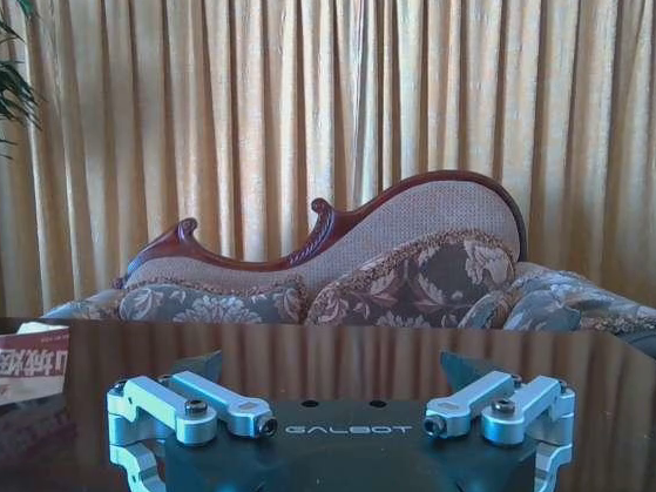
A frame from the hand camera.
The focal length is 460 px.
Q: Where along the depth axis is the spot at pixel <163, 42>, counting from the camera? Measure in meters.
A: Close to 2.352 m.
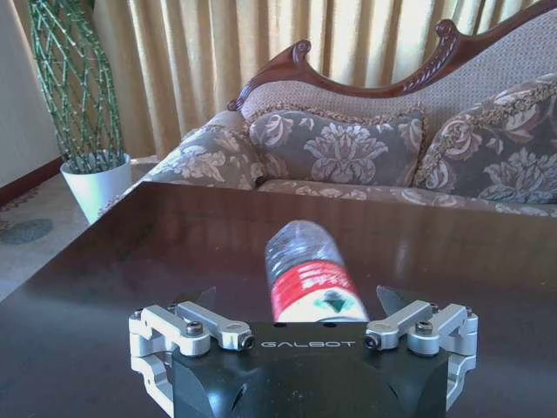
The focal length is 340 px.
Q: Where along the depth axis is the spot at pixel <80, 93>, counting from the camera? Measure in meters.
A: Close to 1.570 m.
